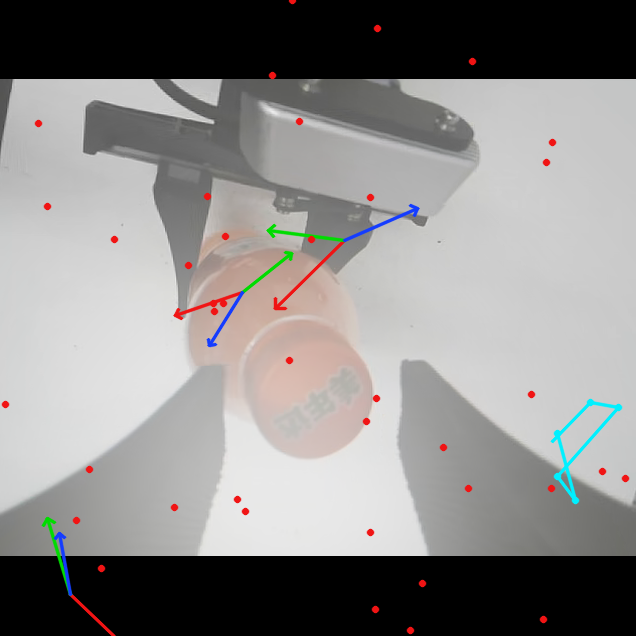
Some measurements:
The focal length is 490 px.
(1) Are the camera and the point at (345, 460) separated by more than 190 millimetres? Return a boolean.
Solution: true
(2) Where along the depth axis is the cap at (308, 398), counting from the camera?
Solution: 113 millimetres
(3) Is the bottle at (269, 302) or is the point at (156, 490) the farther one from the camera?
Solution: the bottle at (269, 302)
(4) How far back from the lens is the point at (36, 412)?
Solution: 332 millimetres
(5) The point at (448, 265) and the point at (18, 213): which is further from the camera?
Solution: the point at (448, 265)
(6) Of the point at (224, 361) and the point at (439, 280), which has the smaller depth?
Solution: the point at (224, 361)
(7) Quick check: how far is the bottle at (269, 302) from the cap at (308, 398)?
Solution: 36 millimetres
